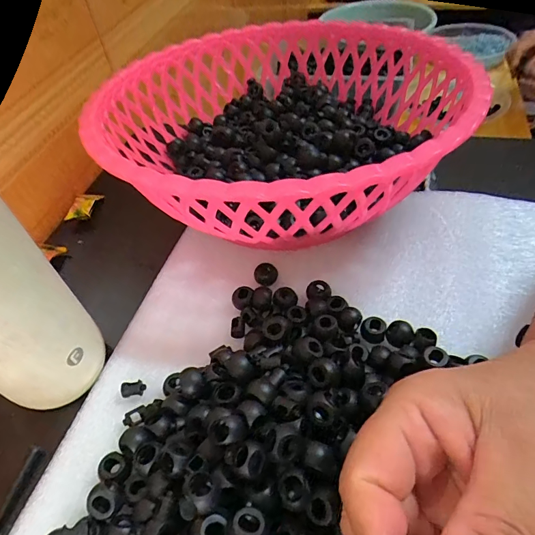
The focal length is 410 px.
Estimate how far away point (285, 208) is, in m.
0.306
